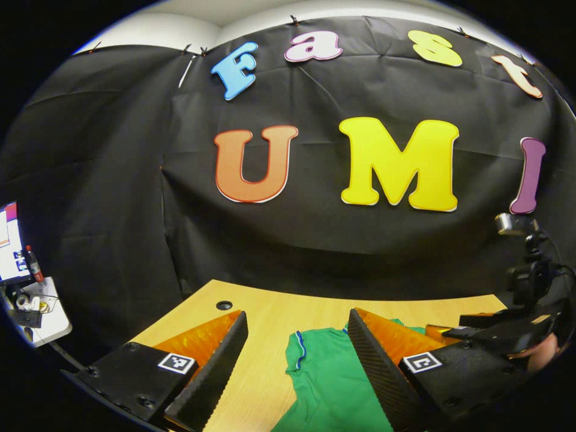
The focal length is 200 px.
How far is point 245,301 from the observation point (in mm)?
536

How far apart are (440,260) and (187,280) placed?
104.2cm

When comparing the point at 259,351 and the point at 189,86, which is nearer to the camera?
the point at 259,351

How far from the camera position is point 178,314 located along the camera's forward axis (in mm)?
426

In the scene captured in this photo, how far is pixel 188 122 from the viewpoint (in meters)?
0.606

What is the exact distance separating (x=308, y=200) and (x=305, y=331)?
41.8 centimetres

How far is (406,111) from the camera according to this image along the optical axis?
402 mm

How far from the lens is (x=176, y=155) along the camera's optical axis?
25.33 inches

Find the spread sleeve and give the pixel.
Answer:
[320,378]

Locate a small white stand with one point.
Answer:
(42,302)

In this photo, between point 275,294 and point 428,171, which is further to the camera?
point 275,294

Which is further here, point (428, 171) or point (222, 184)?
point (222, 184)

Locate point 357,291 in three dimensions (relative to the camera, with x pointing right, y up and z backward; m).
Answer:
(0.242, -0.292, -0.584)

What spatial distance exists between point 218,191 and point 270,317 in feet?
1.630

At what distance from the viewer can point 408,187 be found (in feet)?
1.510

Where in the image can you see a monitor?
(6, 240)

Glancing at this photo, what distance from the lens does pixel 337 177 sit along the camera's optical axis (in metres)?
0.530

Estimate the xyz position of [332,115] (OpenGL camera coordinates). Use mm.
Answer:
(133, 341, -492)

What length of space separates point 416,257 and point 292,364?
1.612ft

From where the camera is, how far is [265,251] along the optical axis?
25.30 inches
